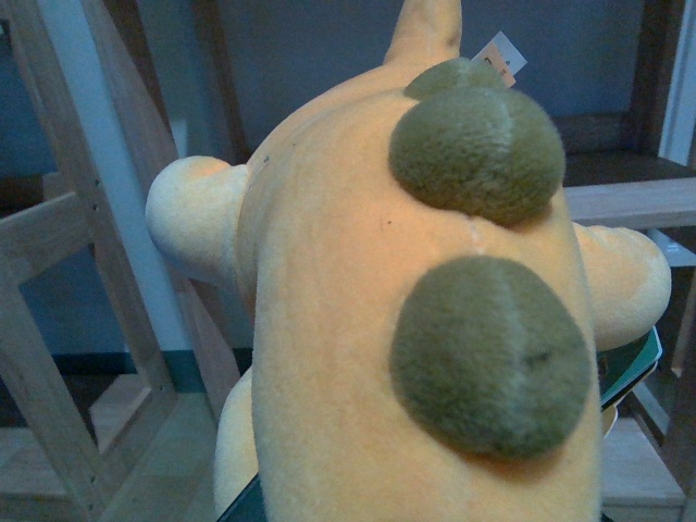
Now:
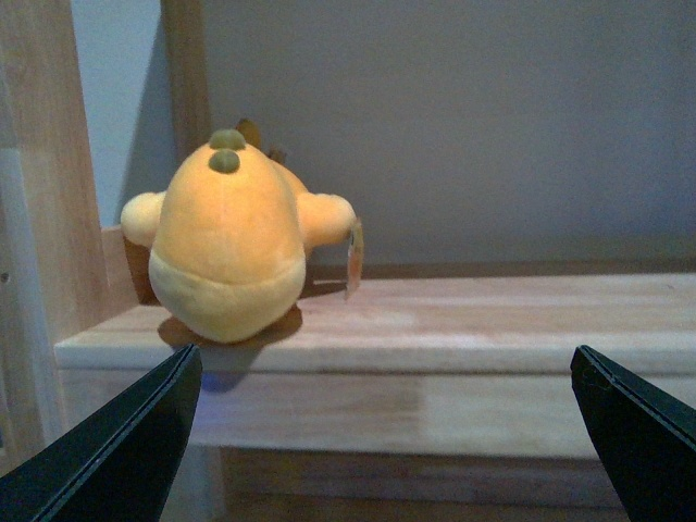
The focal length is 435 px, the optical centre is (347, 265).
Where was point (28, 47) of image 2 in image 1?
out of view
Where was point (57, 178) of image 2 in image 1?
out of view
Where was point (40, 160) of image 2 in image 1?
out of view
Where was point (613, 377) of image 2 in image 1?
on the gripper
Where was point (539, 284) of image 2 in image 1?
out of view
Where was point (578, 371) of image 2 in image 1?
on the gripper
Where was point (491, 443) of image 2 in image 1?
out of view
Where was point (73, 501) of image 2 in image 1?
on the gripper
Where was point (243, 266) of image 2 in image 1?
out of view
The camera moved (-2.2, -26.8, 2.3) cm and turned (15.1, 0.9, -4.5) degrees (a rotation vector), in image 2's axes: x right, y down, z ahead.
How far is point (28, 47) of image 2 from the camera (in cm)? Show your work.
Match in image 1: out of view, so can't triangulate
Estimated depth ≈ 27.5 cm
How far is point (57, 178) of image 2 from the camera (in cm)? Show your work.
Match in image 1: out of view, so can't triangulate
Estimated depth ≈ 29.4 cm
